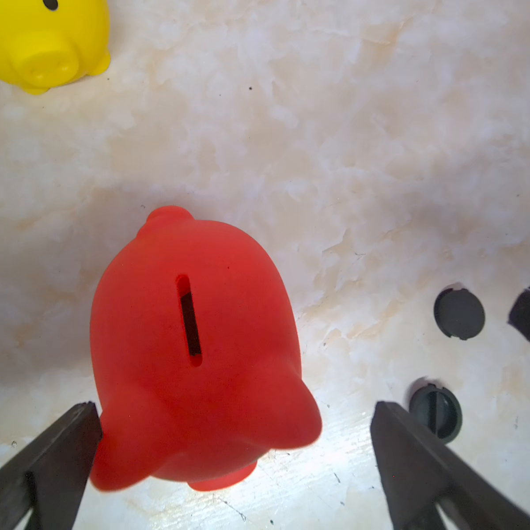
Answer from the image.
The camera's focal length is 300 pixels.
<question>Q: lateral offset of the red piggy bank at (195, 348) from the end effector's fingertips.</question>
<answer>1.4 cm to the left.</answer>
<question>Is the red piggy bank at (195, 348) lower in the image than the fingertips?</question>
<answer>No.</answer>
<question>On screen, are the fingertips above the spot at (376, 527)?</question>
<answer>Yes.</answer>
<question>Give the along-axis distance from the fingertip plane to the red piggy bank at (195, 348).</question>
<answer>2.2 cm.</answer>
